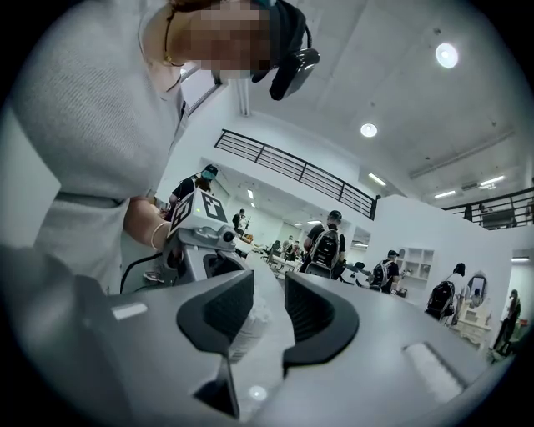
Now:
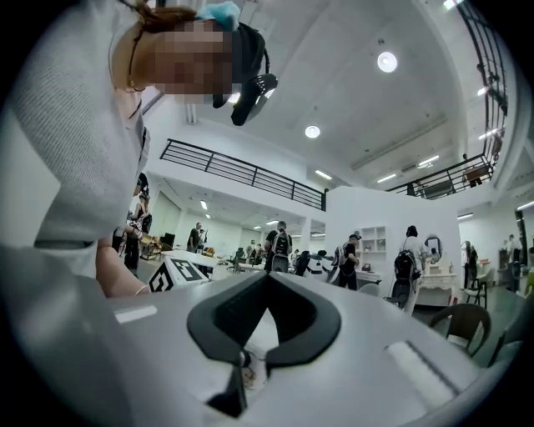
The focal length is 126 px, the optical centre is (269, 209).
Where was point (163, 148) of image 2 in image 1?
[217, 138]
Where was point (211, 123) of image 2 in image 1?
[264, 116]
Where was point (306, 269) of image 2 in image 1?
[338, 278]
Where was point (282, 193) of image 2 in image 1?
[330, 193]
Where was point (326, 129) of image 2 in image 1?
[384, 129]
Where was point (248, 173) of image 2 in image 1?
[296, 168]
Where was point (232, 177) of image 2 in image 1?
[280, 170]
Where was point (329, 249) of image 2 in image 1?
[369, 263]
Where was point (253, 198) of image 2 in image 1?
[298, 194]
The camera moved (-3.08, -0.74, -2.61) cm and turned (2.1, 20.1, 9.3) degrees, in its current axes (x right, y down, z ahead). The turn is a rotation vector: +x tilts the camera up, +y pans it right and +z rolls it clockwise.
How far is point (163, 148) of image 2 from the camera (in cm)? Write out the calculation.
In image 1: (217, 138)
Lens distortion: too large to triangulate
Estimated depth ≈ 301.7 cm
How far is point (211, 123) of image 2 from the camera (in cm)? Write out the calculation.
In image 1: (264, 116)
Lens distortion: too large to triangulate
Estimated depth ≈ 393.6 cm
